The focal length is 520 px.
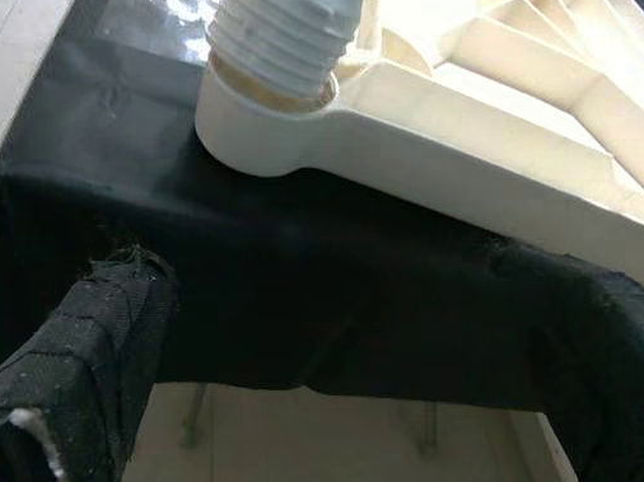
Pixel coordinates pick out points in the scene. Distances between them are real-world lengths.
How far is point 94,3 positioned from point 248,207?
134mm

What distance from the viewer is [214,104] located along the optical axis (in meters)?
0.199

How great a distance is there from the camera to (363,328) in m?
0.246

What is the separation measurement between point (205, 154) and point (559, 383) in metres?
0.167

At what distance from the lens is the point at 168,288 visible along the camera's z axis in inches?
3.72

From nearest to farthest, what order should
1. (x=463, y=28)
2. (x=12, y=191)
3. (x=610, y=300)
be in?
(x=610, y=300)
(x=12, y=191)
(x=463, y=28)

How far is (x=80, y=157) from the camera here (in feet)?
0.623

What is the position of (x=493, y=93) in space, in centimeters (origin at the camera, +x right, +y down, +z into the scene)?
(11.3, -9.8, 34.1)

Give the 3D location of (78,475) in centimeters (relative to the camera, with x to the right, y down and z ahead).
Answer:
(-3.1, 3.0, 6.5)

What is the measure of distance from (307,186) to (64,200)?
9.8 cm

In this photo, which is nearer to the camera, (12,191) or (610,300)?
(610,300)

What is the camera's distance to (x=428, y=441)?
2.919 ft

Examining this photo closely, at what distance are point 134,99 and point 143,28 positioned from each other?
0.166ft

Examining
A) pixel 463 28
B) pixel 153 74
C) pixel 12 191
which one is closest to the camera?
pixel 12 191

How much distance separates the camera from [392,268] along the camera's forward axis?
22.4 centimetres

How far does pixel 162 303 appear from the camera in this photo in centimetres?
9.1

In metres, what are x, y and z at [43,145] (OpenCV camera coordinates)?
(-0.104, -0.036, 0.186)

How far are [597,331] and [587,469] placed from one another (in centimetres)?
2.0

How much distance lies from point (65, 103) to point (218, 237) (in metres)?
0.083

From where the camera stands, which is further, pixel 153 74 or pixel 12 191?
pixel 153 74

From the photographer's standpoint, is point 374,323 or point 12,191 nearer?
point 12,191

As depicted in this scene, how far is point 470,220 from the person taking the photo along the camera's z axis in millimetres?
247

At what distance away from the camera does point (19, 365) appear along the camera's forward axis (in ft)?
0.205
